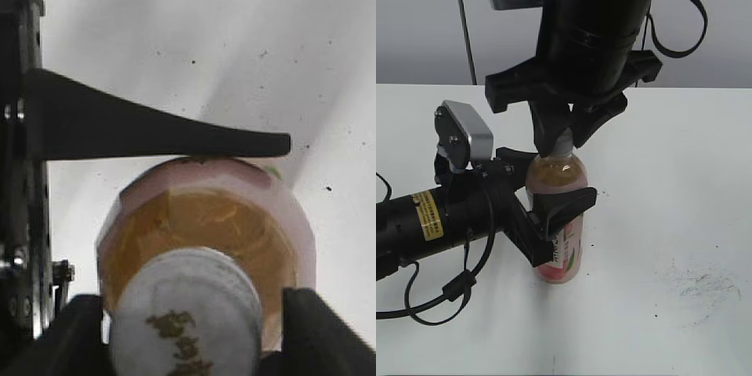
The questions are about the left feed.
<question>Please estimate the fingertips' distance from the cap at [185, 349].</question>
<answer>That's about 1.3 centimeters.</answer>
